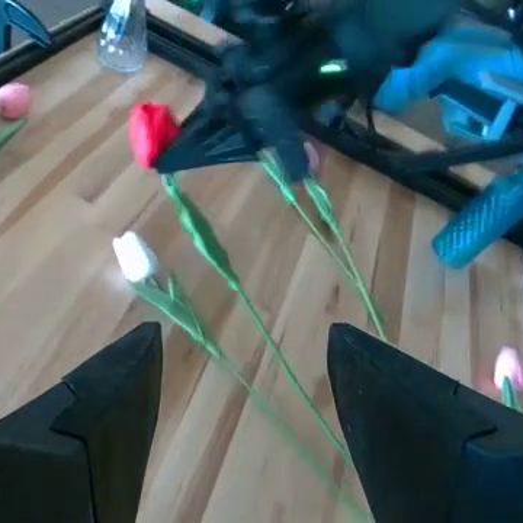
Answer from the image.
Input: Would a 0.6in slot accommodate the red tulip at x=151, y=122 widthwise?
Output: No
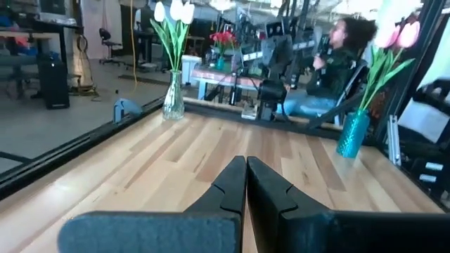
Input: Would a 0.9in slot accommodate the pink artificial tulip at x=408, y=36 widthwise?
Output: No
